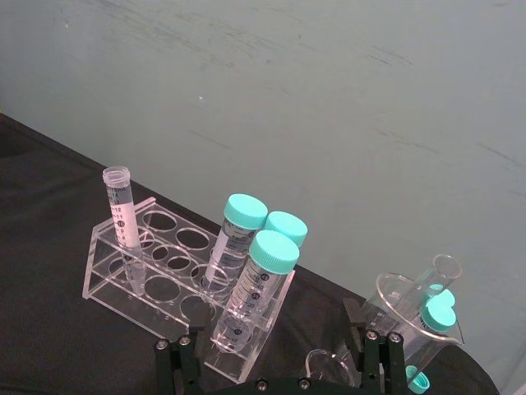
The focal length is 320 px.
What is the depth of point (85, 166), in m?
0.455
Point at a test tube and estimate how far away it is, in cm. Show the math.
Location: (116, 177)
Endpoints: (116, 232), (137, 229)
Size in the image = √((137 - 116)² + (232 - 229)²) = 21 px
Real size ≈ 1.6 cm
Depth = focal length · real size / size in the image = 320 · 1.6 / 21 = 24.4 cm
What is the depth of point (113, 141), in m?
0.885
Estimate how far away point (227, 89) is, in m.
0.741
